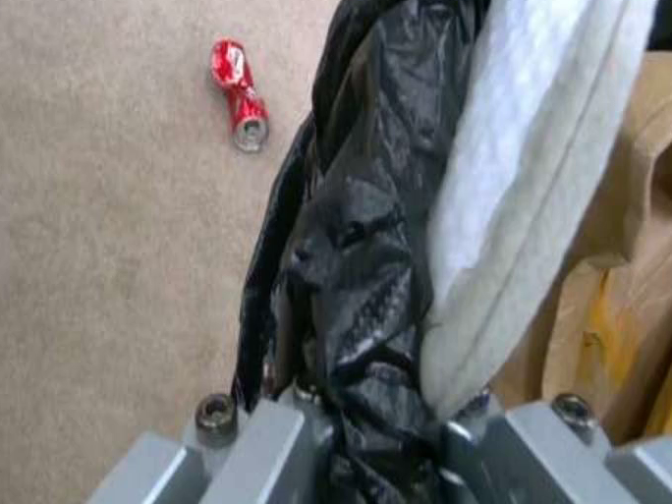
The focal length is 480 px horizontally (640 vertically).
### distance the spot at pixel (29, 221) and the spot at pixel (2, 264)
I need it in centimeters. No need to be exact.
5 centimeters

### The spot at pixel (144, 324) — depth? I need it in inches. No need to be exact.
21 inches

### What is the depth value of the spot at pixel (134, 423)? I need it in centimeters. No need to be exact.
48 centimeters

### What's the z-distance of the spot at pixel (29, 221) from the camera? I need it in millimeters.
518 millimeters

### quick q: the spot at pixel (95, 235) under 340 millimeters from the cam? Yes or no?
no

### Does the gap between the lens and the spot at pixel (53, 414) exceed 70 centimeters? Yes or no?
no

